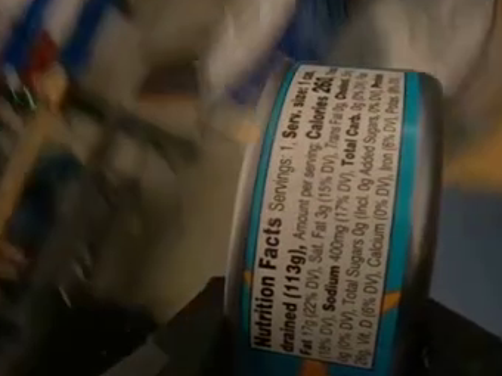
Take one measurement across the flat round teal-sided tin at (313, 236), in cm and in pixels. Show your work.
Real size ≈ 3.1 cm
Edge pixels: (238, 225), (426, 253)
Size in pixels = sqrt((426 - 238)^2 + (253 - 225)^2) = 190 px
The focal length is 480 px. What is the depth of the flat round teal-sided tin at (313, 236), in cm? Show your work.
Distance from the camera = focal length * real size / size in pixels = 480 * 3.1 / 190 = 7.8 cm
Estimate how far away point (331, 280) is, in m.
0.08
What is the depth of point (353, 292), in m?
0.08
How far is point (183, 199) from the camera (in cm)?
266.6
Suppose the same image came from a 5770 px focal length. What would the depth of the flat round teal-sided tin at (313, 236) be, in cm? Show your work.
Distance from the camera = focal length * real size / size in pixels = 5770 * 3.1 / 190 = 94.1 cm
